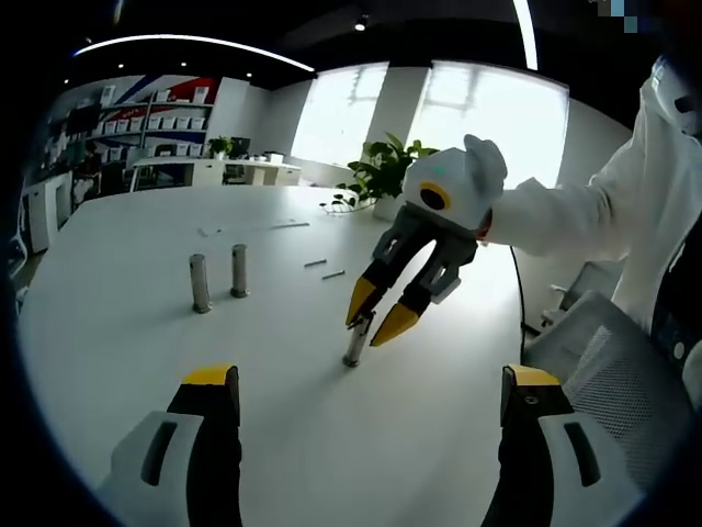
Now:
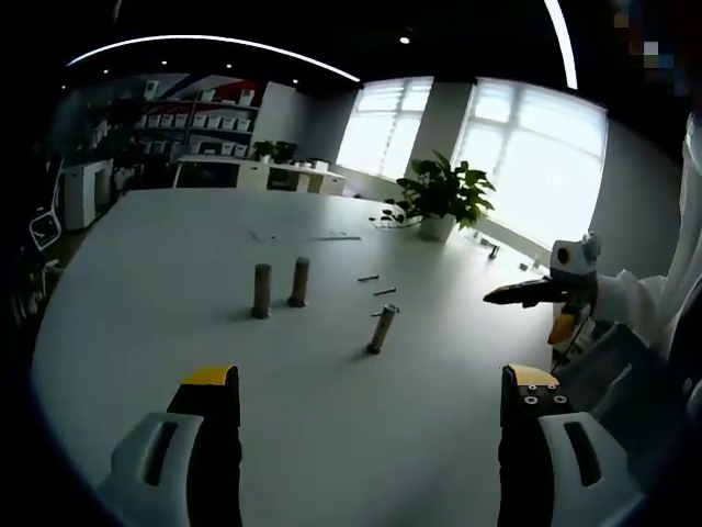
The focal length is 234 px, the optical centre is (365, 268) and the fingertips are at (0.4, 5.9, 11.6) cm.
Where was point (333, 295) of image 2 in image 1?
[279, 283]
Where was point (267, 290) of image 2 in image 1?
[204, 282]
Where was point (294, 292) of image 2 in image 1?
[235, 282]
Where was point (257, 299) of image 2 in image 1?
[195, 292]
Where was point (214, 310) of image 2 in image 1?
[158, 309]
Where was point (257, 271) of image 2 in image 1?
[191, 263]
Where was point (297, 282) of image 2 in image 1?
[236, 271]
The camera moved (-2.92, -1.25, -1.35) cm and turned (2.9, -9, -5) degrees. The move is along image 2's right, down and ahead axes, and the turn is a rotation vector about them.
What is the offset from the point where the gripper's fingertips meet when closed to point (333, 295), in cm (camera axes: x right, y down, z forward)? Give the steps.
In image 1: (279, 283)
Lens distortion: too large to triangulate
Depth: about 35.6 cm
Right of the camera = (x - centre x) * depth / focal length = (333 - 365) * 35.6 / 234 = -4.9 cm
Down from the camera = (y - centre y) * depth / focal length = (295 - 268) * 35.6 / 234 = 4.1 cm
From the fingertips = (right, down, depth) - fingertips = (-4.9, 4.1, 35.6) - (0.4, 5.9, 11.6) = (-5.3, -1.8, 24.0) cm
Is that point where the fingertips would close? no
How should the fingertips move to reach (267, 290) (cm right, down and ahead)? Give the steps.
In image 1: (204, 282)
Lens distortion: too large to triangulate
Depth: about 25.2 cm
Right of the camera: about -11.3 cm
Down from the camera: about 2.5 cm
From the fingertips = (right, down, depth) - fingertips = (-11.3, 2.5, 25.2) - (0.4, 5.9, 11.6) = (-11.7, -3.4, 13.6) cm
Is that point where the fingertips would close? no
